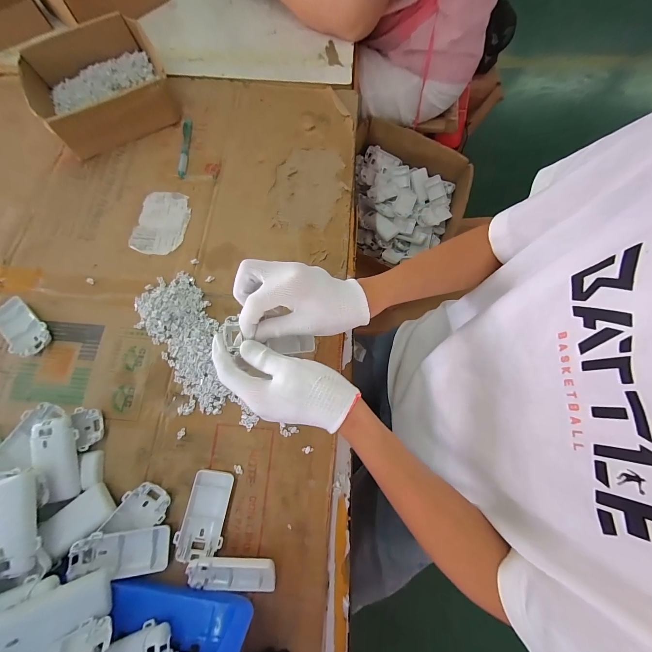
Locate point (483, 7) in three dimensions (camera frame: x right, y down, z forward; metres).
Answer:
(0.315, -0.636, 0.572)

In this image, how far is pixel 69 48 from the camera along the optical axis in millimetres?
505

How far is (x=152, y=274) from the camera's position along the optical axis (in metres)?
0.436

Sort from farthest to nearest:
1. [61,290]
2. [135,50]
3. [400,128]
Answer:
[400,128], [135,50], [61,290]

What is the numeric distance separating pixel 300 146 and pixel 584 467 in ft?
1.888

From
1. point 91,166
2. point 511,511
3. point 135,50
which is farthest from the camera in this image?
point 135,50

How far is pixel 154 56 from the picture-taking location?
0.532 meters

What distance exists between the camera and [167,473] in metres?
0.363

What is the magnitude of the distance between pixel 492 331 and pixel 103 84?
76.9cm

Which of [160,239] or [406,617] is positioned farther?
[406,617]

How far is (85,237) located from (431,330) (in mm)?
578

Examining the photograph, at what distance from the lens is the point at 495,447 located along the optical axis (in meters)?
0.291

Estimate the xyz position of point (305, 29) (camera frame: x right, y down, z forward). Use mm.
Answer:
(-41, -601, 580)

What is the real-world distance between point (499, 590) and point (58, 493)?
475mm

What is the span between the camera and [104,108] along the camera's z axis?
0.453m

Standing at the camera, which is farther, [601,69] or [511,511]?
[601,69]

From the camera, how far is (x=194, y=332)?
1.328ft

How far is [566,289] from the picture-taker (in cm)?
24.3

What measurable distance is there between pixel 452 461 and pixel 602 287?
256 mm

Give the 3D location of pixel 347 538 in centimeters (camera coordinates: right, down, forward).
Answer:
(2.7, 26.2, 35.2)

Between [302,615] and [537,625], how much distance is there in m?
0.238

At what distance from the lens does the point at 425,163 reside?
71.9 cm

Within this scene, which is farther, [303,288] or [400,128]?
[400,128]
